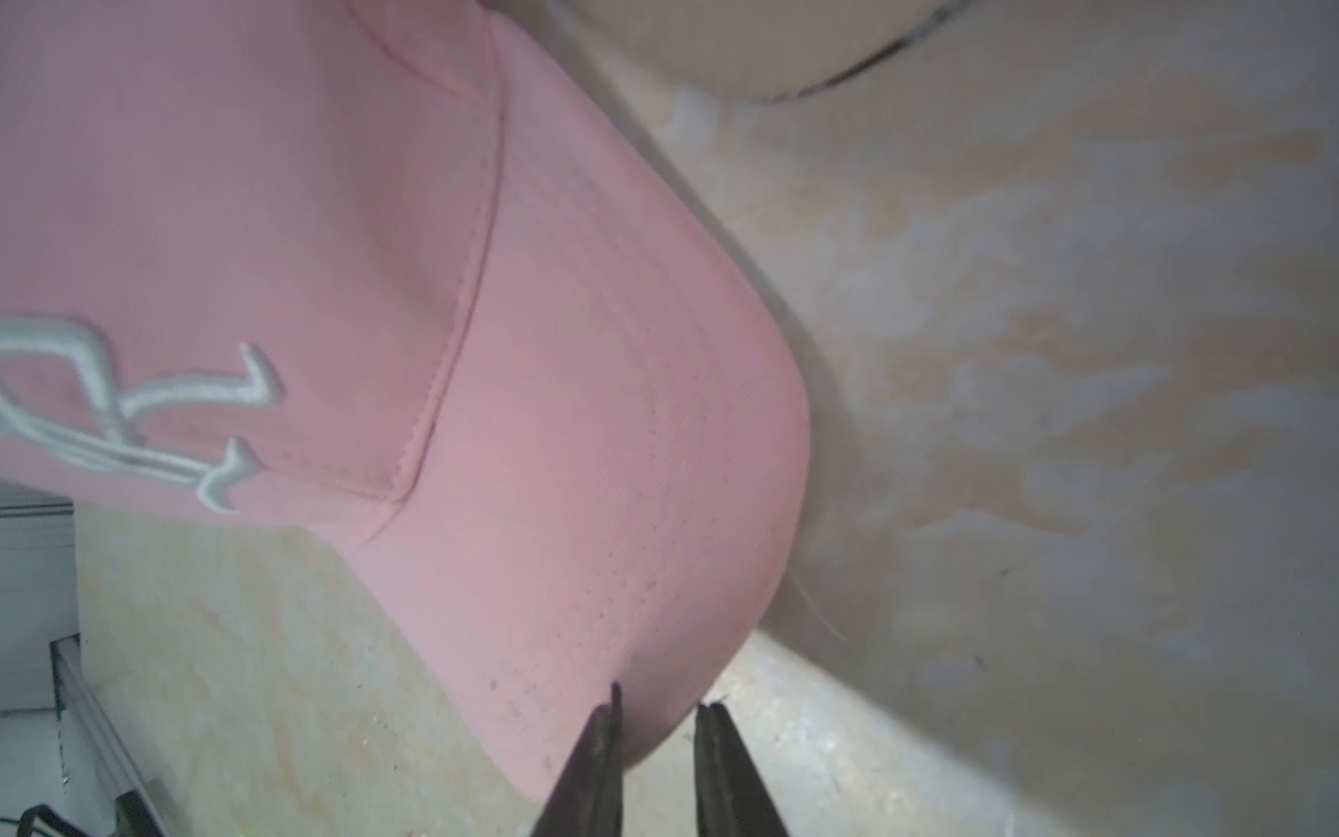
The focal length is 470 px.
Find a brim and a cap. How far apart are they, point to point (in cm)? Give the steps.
Brim: pixel (607, 411), depth ≈ 11.2 cm
Cap: pixel (369, 309), depth ≈ 10.8 cm
Offset in the image plane ≈ 5.8 cm
Depth offset = 11.2 - 10.8 = 0.4 cm
Straight-line distance = √(offset in the image plane² + depth offset²) = √(5.8² + 0.4²) = 5.8 cm
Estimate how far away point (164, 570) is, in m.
0.311
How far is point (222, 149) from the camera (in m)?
0.083
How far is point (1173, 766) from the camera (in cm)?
7.7
